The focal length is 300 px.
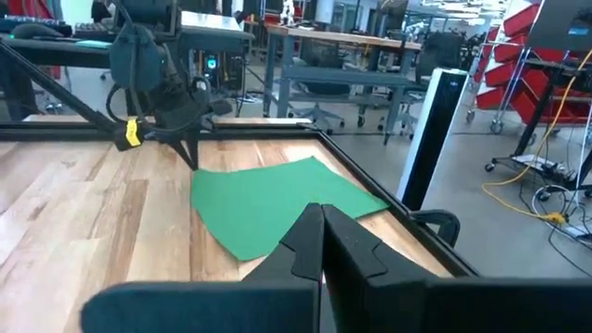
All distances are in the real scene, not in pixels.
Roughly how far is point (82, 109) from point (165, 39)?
1.128 feet

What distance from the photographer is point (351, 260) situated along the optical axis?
0.070 meters

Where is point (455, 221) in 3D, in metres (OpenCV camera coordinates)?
(0.256, 0.082, 0.467)

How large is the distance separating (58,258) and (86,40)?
84.2 cm

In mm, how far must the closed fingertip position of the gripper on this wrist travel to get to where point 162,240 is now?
357

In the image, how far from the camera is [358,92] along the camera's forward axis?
11.676 feet

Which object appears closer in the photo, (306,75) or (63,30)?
(63,30)

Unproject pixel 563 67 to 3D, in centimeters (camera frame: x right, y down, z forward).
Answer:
(208.5, -77.7, 228.8)

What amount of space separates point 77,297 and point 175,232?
134mm

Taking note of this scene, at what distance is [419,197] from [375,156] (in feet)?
4.708

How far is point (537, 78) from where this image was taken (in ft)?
11.440

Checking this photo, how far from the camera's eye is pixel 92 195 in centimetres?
47.9

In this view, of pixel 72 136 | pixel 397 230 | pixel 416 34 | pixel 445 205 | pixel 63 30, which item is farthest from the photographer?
pixel 416 34

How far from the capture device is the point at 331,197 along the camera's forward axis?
0.559 metres

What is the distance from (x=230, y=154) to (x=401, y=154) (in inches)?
107.90

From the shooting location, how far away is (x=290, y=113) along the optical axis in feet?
11.025

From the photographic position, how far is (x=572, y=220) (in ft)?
7.025

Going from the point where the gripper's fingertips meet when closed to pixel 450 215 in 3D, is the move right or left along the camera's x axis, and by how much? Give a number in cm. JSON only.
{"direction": "right", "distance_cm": 23.8}

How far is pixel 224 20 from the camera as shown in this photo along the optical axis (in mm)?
1234

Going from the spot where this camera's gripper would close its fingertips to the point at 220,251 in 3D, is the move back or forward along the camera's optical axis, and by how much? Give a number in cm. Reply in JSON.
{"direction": "forward", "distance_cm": 29.2}

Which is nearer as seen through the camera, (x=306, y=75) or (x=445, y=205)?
(x=445, y=205)

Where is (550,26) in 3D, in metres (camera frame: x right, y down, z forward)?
(2.267, -1.242, 2.613)

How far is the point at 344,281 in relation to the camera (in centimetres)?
7.5

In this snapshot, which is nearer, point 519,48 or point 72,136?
point 72,136

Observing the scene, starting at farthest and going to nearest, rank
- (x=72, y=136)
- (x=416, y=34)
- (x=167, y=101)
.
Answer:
(x=416, y=34) > (x=72, y=136) > (x=167, y=101)

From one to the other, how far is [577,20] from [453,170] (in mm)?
1482

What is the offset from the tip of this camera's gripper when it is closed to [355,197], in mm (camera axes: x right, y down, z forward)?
(110, 36, 459)
